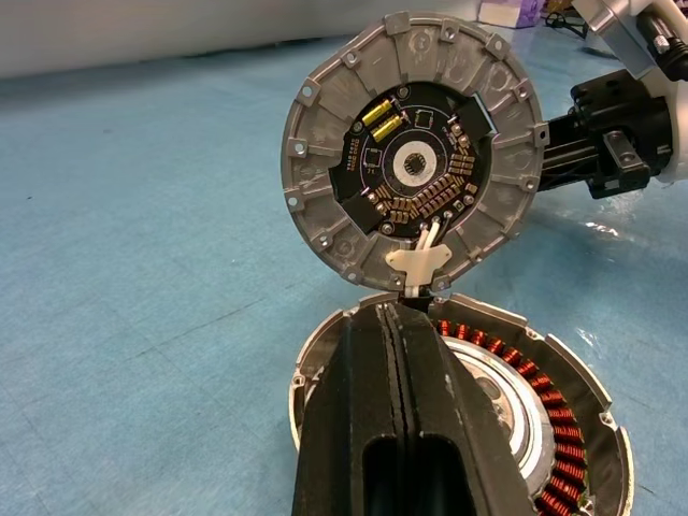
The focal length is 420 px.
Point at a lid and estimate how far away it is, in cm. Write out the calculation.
Location: (414, 145)
Edges: (303, 236), (523, 71)
Apparent size = sqrt((523 - 303)^2 + (236 - 71)^2) = 275 px
True size: about 8.9 cm
Depth = focal length * true size / apparent size = 420 * 8.9 / 275 = 13.6 cm
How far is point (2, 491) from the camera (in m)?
0.123
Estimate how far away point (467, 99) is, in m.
0.138
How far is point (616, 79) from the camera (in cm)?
20.3
